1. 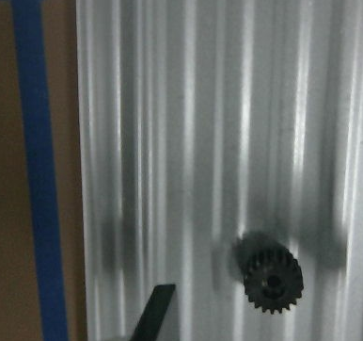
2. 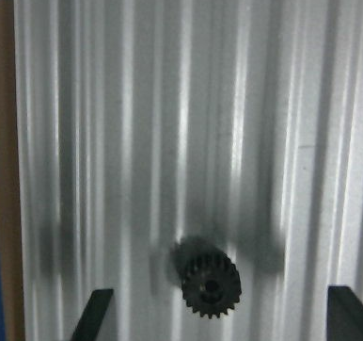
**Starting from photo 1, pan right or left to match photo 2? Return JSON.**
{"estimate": "right"}

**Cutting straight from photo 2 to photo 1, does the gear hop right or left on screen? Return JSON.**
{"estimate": "right"}

